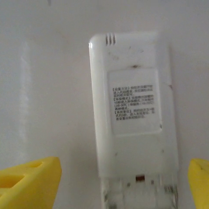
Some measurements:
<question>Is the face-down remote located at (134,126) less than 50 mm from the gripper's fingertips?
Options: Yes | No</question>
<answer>Yes</answer>
